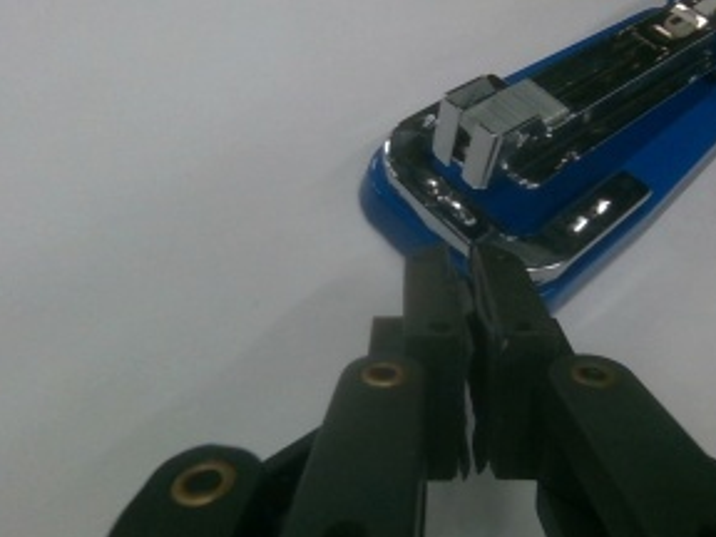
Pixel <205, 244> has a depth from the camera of 13.1 cm.
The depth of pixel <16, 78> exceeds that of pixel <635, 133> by 3.1 cm.
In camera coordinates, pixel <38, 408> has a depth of 11.1 cm.
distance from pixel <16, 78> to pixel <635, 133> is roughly 17.1 cm
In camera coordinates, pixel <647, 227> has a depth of 13.4 cm.
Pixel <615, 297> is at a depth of 12.4 cm.
